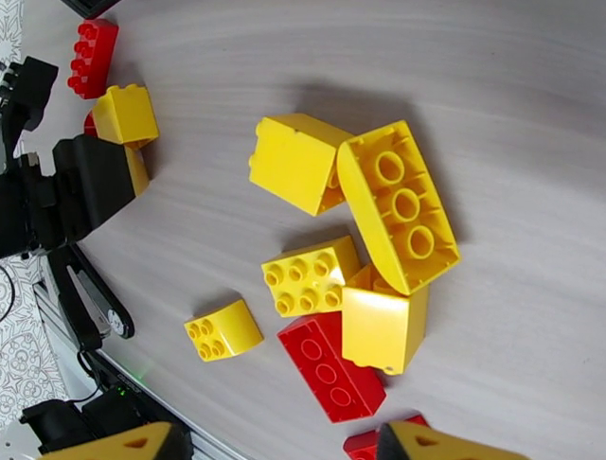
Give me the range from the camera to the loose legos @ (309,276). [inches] 8 in
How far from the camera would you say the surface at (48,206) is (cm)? 20 cm
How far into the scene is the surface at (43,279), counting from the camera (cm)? 56 cm
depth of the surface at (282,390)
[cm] 26 cm
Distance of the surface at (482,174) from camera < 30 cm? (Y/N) Y
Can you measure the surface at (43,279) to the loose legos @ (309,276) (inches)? 23 in
